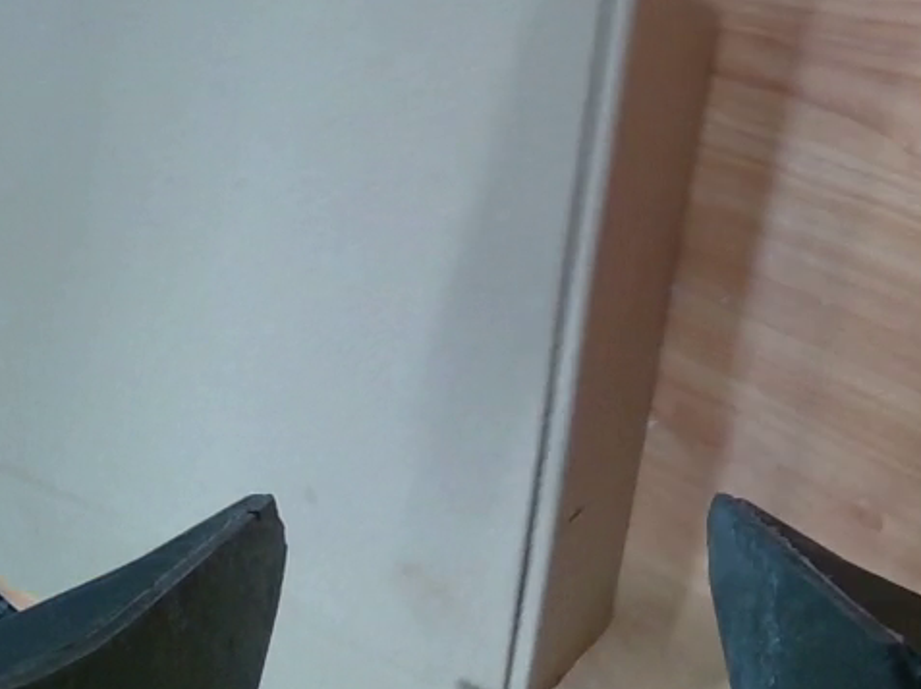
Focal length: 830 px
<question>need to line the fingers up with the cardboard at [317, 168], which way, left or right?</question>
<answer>Left</answer>
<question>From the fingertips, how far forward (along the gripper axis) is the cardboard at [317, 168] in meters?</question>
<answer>~0.105 metres</answer>
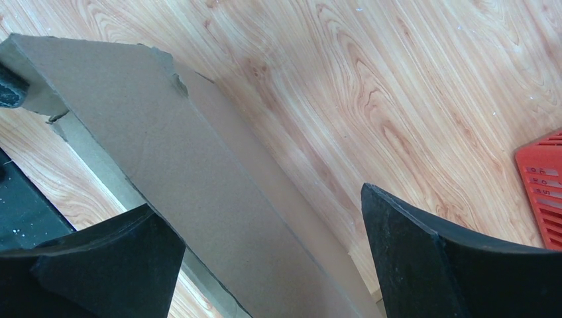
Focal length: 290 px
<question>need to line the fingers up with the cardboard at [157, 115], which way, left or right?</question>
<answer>Left</answer>
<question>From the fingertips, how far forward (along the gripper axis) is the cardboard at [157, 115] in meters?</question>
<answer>~0.006 metres</answer>
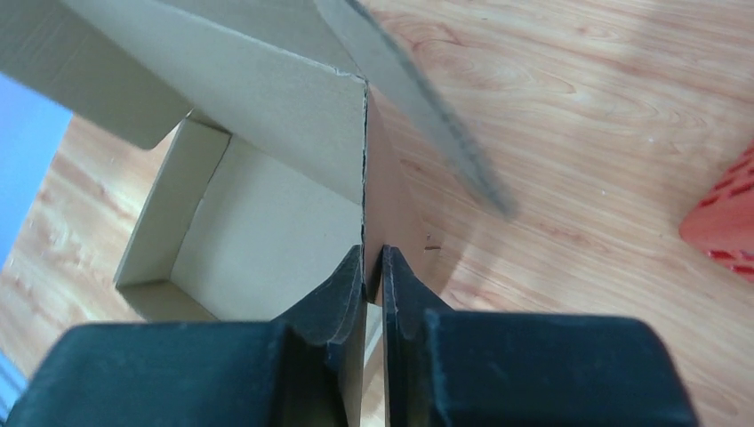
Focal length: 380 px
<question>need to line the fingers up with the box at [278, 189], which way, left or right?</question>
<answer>Left</answer>
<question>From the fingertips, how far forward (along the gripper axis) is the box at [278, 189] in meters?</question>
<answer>~0.184 metres</answer>
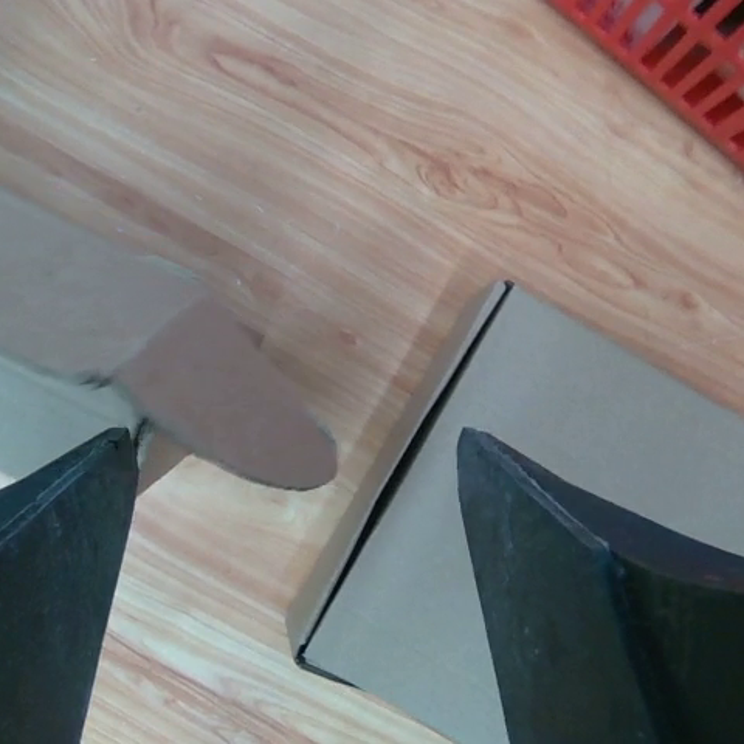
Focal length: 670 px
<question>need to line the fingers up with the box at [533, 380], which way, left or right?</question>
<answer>Right</answer>
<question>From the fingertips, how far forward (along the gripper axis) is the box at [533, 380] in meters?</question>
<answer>~0.097 metres</answer>
